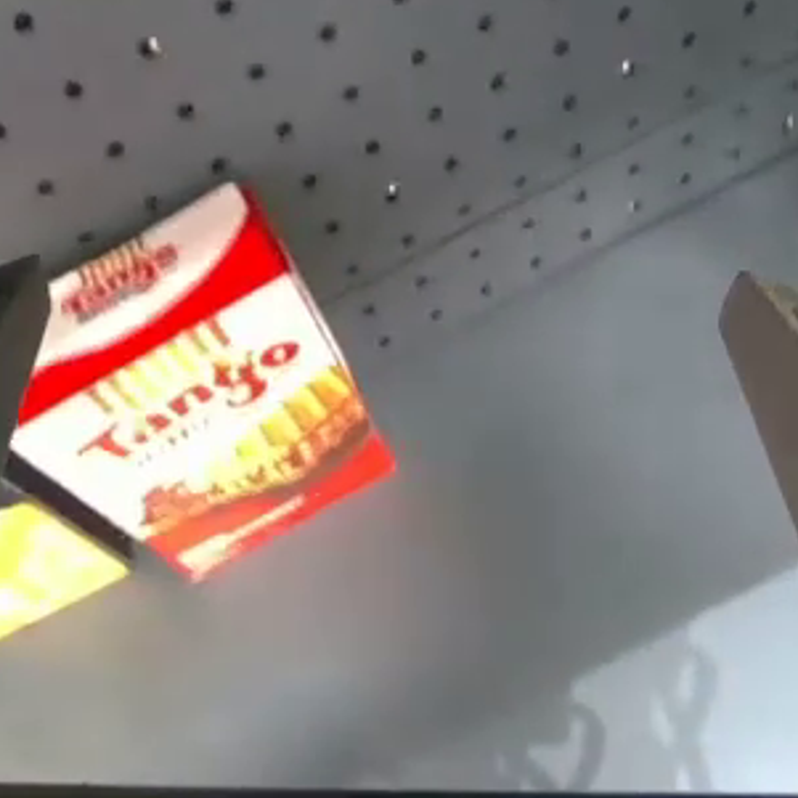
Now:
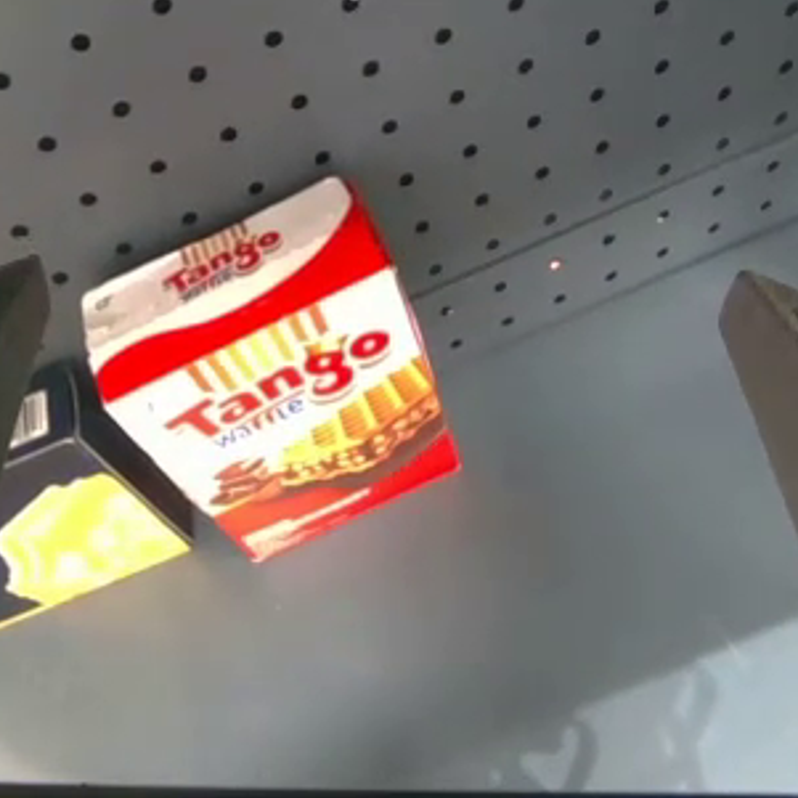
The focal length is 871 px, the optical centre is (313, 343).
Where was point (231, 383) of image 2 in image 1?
[138, 404]
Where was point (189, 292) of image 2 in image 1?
[87, 314]
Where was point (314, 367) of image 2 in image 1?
[224, 381]
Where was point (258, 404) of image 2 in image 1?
[170, 422]
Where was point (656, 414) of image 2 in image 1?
[588, 399]
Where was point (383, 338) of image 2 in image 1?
[292, 346]
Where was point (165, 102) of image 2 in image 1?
[43, 120]
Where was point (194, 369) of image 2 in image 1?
[97, 393]
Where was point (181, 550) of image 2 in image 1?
[120, 573]
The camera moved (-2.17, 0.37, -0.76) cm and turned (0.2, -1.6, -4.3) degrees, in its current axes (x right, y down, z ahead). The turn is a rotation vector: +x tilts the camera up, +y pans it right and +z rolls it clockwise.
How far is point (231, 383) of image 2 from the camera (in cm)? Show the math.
In image 1: (138, 404)
Lens distortion: small
Corrected for the turn = (138, 404) rotated by (-0.2, 1.6, 4.3) degrees = (159, 394)
Parallax in x = 159 - 231 = -72 px
Pixels from centre = 159 - 313 = -154 px
Depth = (focal length * move right - pixels from centre * move ahead) / parallax = (871 * (-2.17) - (-154) * (-0.76)) / (-72) = (-1890.07 - 117.04) / (-72) = -2007.11 / (-72) = 27.9 cm
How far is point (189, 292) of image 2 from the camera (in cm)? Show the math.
In image 1: (87, 314)
Lens distortion: small
Corrected for the turn = (87, 314) rotated by (-0.2, 1.6, 4.3) degrees = (115, 301)
Parallax in x = 115 - 189 = -74 px
Pixels from centre = 115 - 313 = -198 px
Depth = (focal length * move right - pixels from centre * move ahead) / parallax = (871 * (-2.17) - (-198) * (-0.76)) / (-74) = (-1890.07 - 150.48) / (-74) = -2040.55 / (-74) = 27.6 cm
